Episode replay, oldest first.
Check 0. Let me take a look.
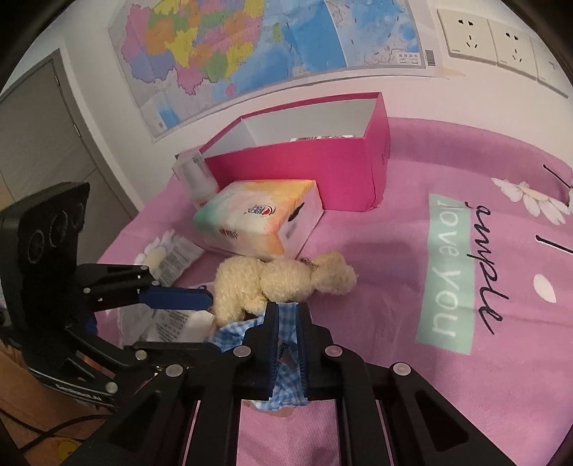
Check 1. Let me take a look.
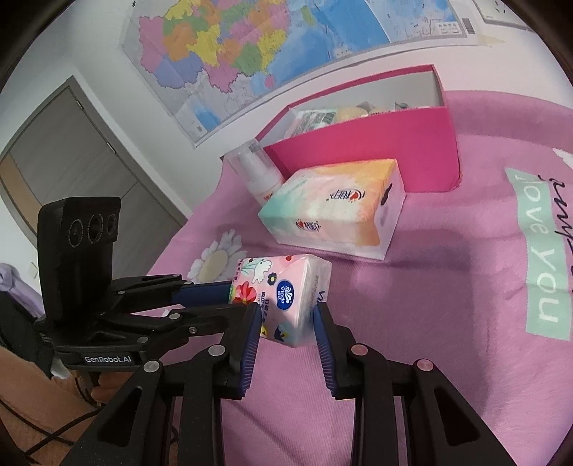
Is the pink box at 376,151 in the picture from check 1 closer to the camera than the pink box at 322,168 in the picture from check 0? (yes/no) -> Yes
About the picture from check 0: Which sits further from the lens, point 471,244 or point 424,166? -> Point 424,166
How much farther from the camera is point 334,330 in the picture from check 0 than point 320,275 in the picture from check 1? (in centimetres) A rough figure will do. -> 4 cm
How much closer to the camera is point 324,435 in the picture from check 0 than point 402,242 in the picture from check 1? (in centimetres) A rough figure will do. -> 7 cm
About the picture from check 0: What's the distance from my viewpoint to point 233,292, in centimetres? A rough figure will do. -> 16 cm
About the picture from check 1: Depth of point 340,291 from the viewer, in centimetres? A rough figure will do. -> 18 cm
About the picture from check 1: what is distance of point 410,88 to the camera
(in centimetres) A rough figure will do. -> 22 cm
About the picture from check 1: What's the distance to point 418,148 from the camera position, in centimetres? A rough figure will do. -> 16 cm
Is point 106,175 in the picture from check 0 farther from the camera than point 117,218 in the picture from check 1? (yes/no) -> Yes
